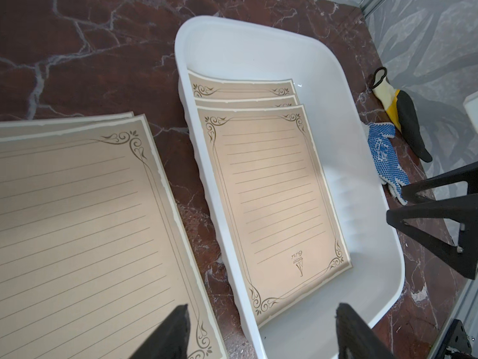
You point straight at the stationery paper near (207, 87) after moving 3 inches to the left and 3 inches up.
To be level with the stationery paper near (207, 87), the gripper must still advance 10 inches.
